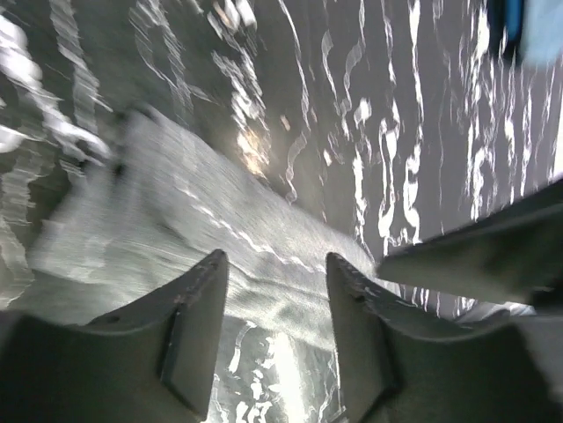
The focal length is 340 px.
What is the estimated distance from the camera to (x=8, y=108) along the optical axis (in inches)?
6.12

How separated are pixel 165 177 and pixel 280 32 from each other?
0.128 meters

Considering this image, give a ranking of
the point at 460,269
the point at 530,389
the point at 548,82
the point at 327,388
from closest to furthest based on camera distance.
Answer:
the point at 530,389 → the point at 460,269 → the point at 327,388 → the point at 548,82

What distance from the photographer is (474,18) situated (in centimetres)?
35.9

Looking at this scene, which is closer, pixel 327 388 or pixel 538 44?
pixel 327 388

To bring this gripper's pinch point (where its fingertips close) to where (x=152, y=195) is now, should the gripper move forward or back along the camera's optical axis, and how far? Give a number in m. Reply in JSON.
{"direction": "forward", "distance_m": 0.033}

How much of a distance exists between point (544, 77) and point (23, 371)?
0.641 m

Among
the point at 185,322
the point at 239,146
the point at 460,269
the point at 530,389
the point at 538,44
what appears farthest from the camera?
the point at 538,44

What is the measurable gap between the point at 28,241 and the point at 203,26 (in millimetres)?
150

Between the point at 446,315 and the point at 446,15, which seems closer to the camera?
the point at 446,15

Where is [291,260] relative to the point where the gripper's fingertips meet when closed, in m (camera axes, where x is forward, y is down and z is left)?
(0.096, 0.013, -0.008)

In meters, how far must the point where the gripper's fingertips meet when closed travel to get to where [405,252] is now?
0.058

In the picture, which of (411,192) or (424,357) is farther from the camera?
(411,192)

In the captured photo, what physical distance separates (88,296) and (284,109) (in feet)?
0.559

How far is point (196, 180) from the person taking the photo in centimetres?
19.0

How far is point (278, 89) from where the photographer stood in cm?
23.6

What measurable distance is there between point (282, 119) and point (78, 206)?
140mm

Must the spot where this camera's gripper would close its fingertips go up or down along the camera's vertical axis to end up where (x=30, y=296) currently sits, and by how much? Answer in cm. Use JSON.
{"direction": "down", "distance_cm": 2.2}

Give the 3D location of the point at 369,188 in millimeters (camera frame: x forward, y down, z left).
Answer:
(310, -24, -79)

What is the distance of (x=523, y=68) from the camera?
443mm

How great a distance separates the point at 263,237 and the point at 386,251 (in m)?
0.164

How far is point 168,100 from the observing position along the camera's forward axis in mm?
195

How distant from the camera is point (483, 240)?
0.463 ft

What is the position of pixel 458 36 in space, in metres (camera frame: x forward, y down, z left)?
(0.348, -0.182, -0.180)

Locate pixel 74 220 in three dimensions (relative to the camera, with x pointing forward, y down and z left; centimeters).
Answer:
(17.8, 0.3, 10.9)

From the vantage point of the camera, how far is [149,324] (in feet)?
0.222

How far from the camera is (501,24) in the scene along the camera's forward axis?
1.287 ft
